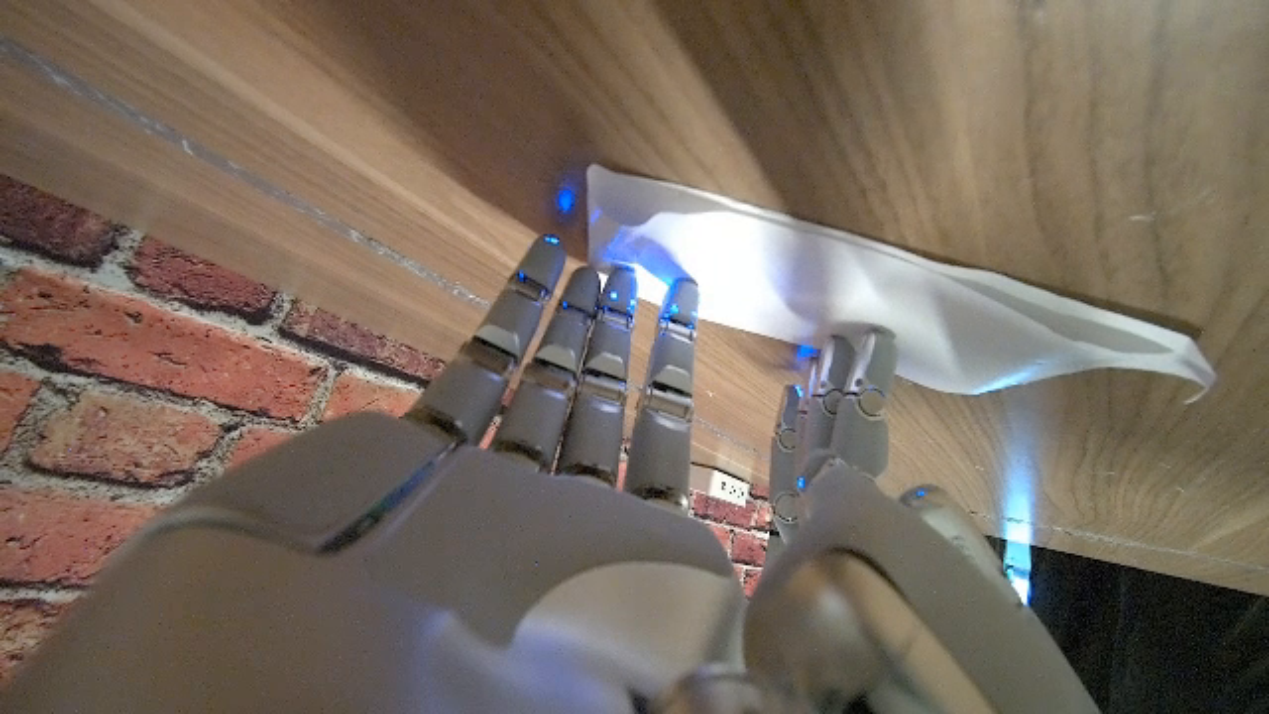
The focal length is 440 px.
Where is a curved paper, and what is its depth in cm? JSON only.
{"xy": [895, 298], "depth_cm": 14.3}
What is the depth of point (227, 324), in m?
0.390
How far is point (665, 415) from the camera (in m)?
0.111
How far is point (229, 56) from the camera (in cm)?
12.9
